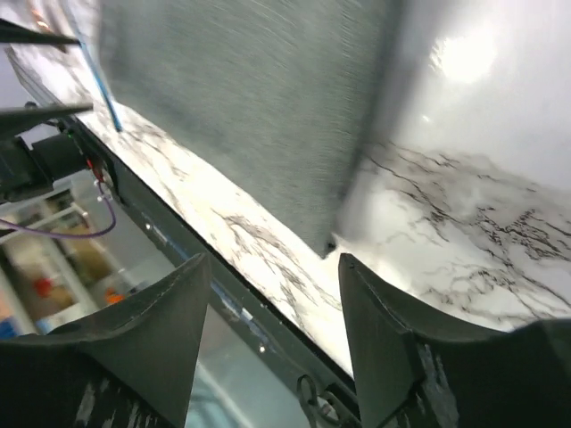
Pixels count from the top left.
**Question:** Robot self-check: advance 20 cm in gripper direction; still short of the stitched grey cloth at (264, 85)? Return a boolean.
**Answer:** False

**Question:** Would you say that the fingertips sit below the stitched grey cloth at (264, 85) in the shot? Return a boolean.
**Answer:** True.

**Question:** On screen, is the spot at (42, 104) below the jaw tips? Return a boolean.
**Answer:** False.

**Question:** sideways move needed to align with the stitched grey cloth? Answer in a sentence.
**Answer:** Taken left-right from the claw, the stitched grey cloth is located 0.5 cm left.

